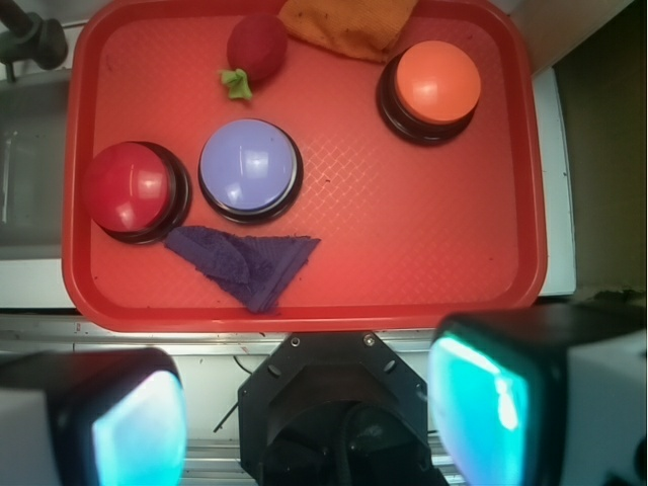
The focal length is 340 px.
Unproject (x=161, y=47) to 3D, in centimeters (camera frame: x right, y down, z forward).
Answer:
(-14.0, -19.2, 30.6)

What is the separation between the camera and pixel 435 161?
0.995 feet

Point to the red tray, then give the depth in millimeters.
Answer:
[426,262], 298 millimeters

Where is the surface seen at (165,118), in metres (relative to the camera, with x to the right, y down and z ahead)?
(-0.131, -0.119, 0.302)

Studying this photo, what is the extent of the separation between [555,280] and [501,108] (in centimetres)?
17.4

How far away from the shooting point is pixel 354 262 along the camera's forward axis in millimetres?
296

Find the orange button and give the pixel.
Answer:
(436, 82)

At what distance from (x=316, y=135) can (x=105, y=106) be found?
201 mm

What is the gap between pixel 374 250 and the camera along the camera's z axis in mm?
297

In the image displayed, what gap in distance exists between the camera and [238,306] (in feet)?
0.966

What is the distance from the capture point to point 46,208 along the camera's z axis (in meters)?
0.307

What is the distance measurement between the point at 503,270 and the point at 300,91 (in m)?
0.249

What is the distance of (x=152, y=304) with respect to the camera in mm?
295

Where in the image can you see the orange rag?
(348, 25)

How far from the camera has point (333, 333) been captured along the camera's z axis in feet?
0.930

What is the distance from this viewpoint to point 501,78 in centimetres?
30.9

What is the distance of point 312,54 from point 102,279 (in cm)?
28.4
